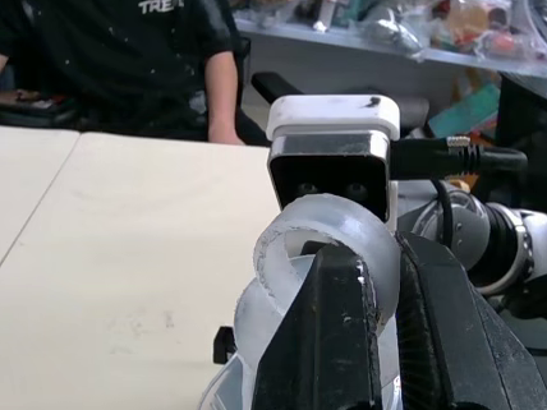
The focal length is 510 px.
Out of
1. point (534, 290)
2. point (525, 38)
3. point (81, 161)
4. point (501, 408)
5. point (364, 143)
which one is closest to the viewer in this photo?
point (501, 408)

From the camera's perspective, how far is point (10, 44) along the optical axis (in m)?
0.99

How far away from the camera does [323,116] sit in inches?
6.64

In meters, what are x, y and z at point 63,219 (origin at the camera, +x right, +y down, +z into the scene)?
(-0.201, 0.014, 0.506)

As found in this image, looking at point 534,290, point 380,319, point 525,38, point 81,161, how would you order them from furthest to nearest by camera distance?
point 525,38
point 81,161
point 534,290
point 380,319

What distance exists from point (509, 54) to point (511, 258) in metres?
1.25

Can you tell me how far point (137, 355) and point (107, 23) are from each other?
2.618 feet

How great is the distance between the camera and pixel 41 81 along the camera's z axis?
1.02 m

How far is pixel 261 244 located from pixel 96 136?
60.7 cm

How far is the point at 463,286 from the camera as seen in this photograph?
7.6 centimetres

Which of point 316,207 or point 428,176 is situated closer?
point 316,207

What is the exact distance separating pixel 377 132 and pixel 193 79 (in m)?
0.94

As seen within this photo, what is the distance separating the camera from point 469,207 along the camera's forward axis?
28.4 cm

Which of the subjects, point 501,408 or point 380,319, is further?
point 380,319

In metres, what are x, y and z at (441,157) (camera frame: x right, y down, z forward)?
(0.064, -0.018, 0.186)

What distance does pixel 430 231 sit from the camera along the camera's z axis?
0.27 m

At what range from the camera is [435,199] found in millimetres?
275

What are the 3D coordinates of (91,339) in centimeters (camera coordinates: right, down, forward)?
(-13.2, 9.9, 38.1)

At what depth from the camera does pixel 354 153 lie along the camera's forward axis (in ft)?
0.53

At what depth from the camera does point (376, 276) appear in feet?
0.30

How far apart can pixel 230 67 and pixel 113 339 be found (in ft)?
2.71

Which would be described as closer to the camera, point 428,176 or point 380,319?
point 380,319

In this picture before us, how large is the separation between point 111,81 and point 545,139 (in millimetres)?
821
